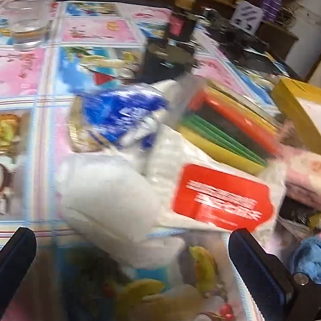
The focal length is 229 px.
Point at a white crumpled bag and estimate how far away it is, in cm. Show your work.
Position in the image: (112, 201)
Edge pixels: (93, 243), (145, 178)
Size in pixels = √((145 − 93)² + (243 − 178)²) = 83 px
True size ≈ 5.6 cm
Depth = focal length × true size ÷ size in pixels = 229 × 5.6 ÷ 83 = 15.5 cm
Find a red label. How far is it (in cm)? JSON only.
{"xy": [223, 196], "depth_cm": 15.2}
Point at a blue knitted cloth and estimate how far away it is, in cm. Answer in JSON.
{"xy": [317, 256], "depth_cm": 12.7}
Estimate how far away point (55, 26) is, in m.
0.364
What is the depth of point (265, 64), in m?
0.428
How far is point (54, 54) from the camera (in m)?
0.296
